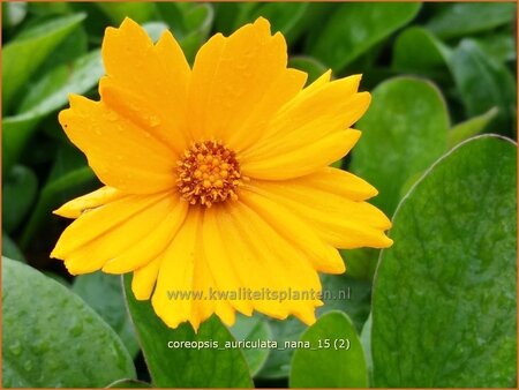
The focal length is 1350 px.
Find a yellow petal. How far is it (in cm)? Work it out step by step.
Position in the image: (330, 212)
Edges: (256, 181), (391, 240)
Size in pixels = √((391 - 256)² + (240 - 181)²) = 147 px
Physical size ≈ 2.0 cm
Distance = focal length × physical size / size in pixels = 1350 × 2.0 / 147 = 18.4 cm
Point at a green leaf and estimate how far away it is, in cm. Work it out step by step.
Position in the image: (399, 136)
Edges: (373, 203), (422, 81)
Size in pixels = √((422 - 373)² + (203 - 81)²) = 131 px
Physical size ≈ 2.3 cm
Distance = focal length × physical size / size in pixels = 1350 × 2.3 / 131 = 23.7 cm
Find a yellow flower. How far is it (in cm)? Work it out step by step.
Position in the image: (216, 175)
Edges: (64, 111), (389, 245)
Size in pixels = √((389 - 64)² + (245 - 111)²) = 352 px
Physical size ≈ 4.7 cm
Distance = focal length × physical size / size in pixels = 1350 × 4.7 / 352 = 18.0 cm
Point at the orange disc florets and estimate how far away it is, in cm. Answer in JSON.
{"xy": [208, 173], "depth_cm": 18.6}
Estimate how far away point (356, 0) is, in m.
0.269
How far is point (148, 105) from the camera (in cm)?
17.7
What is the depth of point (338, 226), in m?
0.180
